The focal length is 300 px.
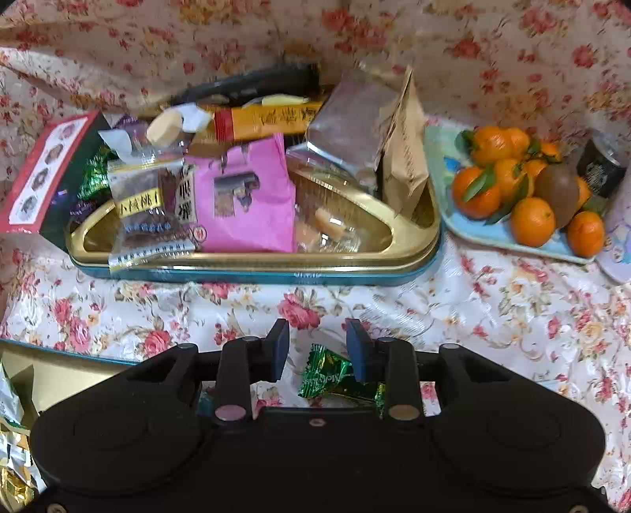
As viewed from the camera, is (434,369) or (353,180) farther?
(353,180)

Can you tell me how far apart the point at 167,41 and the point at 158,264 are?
8.58 inches

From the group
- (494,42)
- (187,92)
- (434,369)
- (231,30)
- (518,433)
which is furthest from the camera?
(187,92)

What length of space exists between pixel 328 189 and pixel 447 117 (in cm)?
18.5

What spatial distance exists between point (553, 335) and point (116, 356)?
330 mm

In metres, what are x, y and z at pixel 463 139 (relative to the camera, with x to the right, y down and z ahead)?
(0.146, -0.118, 0.255)

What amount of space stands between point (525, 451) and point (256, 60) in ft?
1.039

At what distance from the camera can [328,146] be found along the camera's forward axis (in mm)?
185

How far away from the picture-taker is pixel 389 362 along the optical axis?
0.085 metres

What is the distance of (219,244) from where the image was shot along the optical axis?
0.575 feet

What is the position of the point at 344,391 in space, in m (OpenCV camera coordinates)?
(0.015, 0.078, 0.158)

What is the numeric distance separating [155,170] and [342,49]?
18.4 centimetres

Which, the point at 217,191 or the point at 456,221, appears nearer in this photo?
the point at 217,191

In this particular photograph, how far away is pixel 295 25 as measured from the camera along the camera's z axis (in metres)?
0.186

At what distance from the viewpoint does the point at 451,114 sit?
0.845 feet

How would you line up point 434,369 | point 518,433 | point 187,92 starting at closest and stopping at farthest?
1. point 518,433
2. point 434,369
3. point 187,92

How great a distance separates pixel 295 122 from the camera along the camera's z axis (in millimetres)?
205

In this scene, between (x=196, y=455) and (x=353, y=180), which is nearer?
(x=196, y=455)

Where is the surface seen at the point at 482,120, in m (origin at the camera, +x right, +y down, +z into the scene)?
(0.172, -0.143, 0.250)

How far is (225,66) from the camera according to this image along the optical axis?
241 mm

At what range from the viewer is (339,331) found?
179 mm

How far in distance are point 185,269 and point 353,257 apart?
106mm

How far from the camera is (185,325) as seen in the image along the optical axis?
0.594 feet
